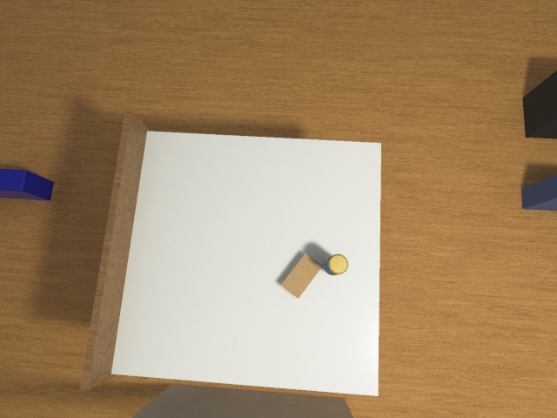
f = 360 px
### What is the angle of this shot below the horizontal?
78 deg

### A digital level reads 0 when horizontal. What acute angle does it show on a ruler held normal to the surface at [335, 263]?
89 deg

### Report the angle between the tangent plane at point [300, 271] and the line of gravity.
90 deg

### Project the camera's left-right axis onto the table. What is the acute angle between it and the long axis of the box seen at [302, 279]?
52 deg

